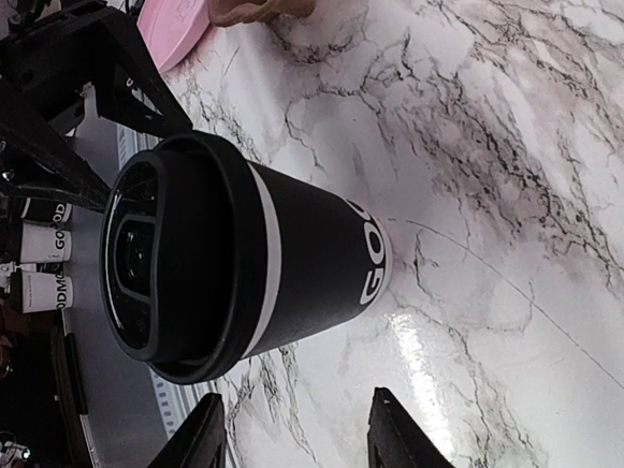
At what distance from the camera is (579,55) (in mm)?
125

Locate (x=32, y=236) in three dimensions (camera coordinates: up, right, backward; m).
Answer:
(-0.009, -0.513, -0.548)

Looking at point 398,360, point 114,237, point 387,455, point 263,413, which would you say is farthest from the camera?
point 263,413

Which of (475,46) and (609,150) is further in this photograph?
(475,46)

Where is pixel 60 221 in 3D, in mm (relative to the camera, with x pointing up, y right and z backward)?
(21, -491, -609)

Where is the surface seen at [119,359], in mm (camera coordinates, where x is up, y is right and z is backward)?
(-166, -249, -421)

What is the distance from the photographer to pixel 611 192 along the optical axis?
0.389 ft

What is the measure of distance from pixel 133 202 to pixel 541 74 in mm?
178

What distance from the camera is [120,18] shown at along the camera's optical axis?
0.503ft

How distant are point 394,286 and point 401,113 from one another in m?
0.091

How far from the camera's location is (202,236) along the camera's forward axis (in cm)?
9.2

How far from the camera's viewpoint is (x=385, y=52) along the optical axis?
19.4 cm

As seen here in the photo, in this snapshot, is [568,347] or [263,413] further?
[263,413]

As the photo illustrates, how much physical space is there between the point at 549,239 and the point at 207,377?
0.466 feet

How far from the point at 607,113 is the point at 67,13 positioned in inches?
10.45

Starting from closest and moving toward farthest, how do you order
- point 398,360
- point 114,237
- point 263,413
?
point 114,237
point 398,360
point 263,413

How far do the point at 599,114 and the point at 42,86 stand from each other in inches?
10.39

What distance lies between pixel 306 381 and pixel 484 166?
0.522 ft

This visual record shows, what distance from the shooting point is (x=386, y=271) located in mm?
175

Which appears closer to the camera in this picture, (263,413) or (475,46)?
(475,46)

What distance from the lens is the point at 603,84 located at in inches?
4.68

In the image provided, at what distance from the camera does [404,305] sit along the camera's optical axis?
18.0 centimetres

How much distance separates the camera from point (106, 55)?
159 millimetres
